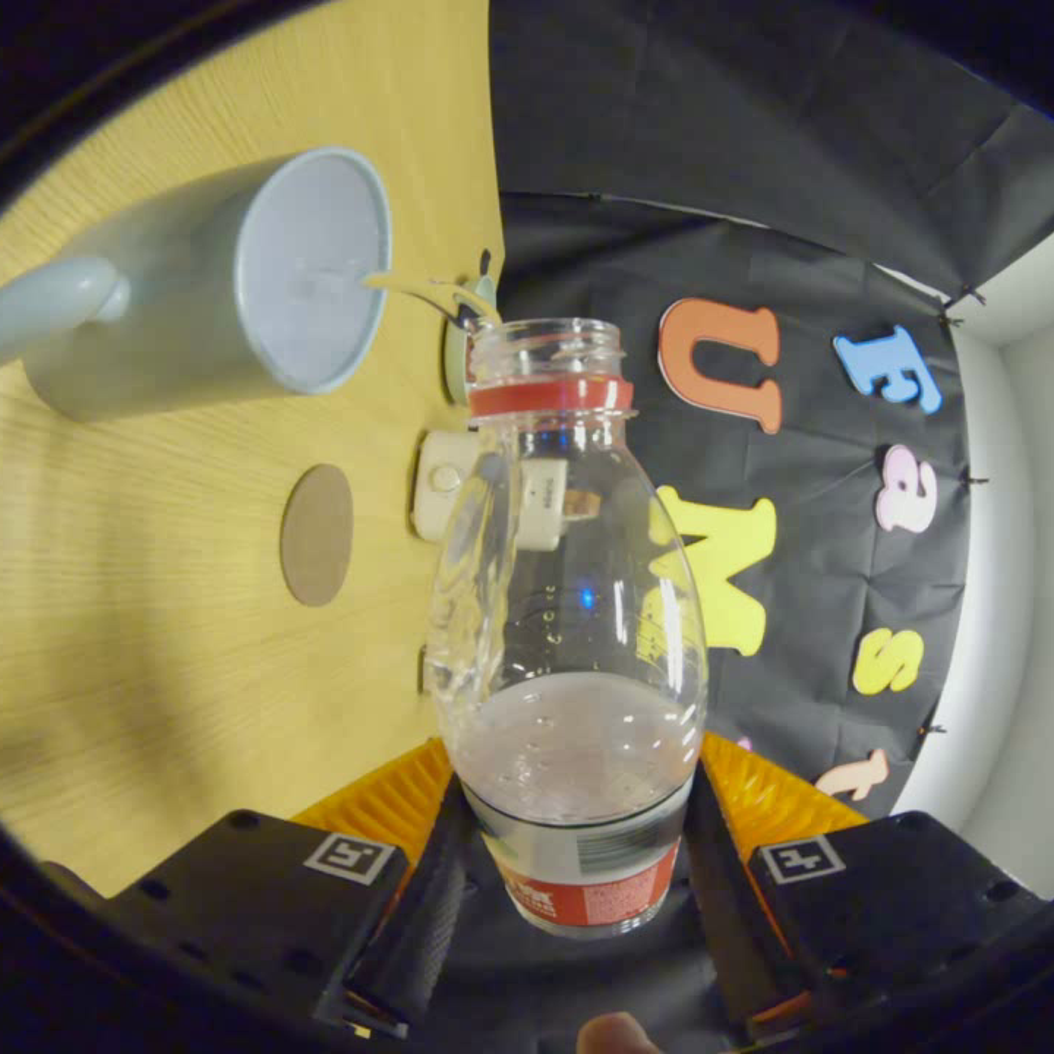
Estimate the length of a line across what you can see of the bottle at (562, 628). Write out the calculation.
True span ≈ 5.7 cm
Opposite edges: (429, 628), (703, 628)
Span in the image = 703 − 429 = 274 px
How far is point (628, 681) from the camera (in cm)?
8.7
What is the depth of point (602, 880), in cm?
9.5
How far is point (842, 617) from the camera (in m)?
1.029
